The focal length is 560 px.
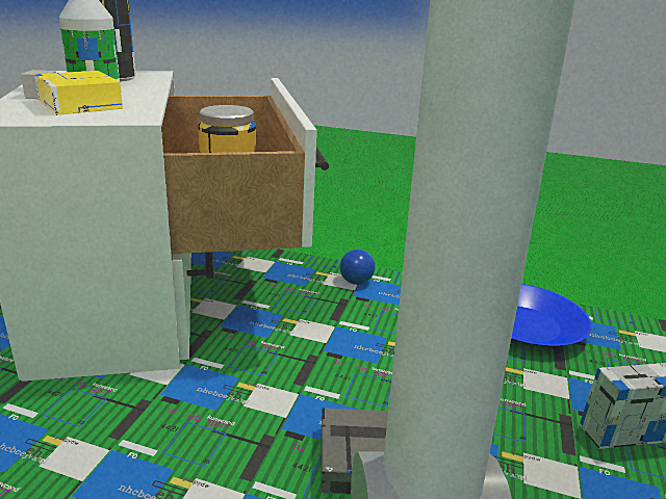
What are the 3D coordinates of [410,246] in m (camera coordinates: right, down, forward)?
(0.039, -0.001, 0.290)

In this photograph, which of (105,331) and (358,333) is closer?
(105,331)

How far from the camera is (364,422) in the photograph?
0.589 meters

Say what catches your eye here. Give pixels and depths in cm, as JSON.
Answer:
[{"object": "box", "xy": [78, 92], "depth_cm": 58.2}, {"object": "ball", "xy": [357, 266], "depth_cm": 87.7}]

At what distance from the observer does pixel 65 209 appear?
575 mm

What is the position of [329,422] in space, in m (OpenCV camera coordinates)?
(-0.004, 0.180, 0.585)

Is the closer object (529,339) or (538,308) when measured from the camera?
(529,339)

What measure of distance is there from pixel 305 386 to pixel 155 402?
17.6 cm

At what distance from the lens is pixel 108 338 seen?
2.142 feet

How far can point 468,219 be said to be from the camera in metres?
0.261

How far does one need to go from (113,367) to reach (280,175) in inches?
12.27

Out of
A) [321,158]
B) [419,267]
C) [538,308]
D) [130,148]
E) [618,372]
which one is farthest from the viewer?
[538,308]

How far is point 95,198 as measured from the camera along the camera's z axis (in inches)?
22.70

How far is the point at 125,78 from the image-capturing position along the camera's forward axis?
76.3cm

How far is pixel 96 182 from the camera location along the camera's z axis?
57.0 cm

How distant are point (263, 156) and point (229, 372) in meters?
0.273

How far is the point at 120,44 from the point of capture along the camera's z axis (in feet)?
2.435

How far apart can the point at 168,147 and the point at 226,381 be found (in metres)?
0.407
